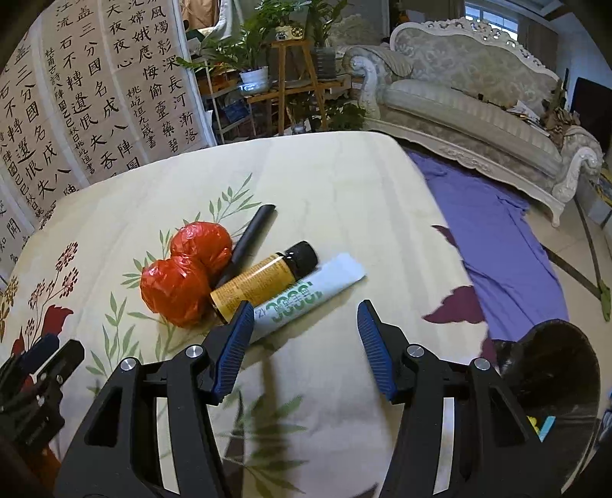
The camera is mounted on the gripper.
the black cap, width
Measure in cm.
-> 1.6 cm
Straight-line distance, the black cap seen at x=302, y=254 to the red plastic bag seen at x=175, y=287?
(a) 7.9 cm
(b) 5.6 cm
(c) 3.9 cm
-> (a) 7.9 cm
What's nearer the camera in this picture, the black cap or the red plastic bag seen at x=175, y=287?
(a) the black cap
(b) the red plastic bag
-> (b) the red plastic bag
